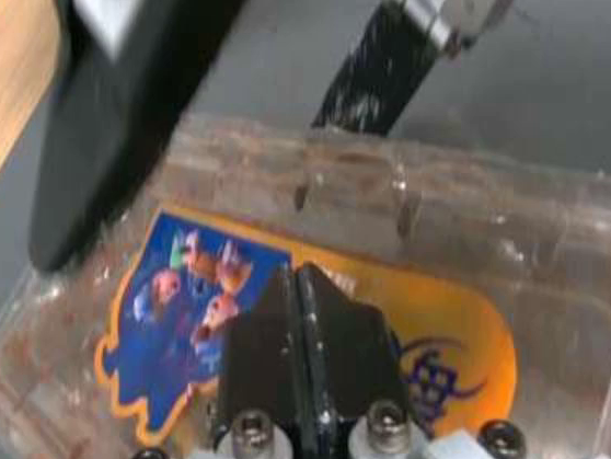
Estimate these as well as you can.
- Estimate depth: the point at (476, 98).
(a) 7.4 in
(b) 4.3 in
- a
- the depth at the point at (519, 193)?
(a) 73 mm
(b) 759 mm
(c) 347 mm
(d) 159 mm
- d
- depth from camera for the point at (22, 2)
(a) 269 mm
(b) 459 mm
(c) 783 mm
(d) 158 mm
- b
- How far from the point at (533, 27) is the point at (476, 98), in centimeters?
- 2.8 cm
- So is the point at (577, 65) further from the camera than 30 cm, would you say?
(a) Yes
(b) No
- b
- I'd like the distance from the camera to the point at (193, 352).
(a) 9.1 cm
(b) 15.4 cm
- b
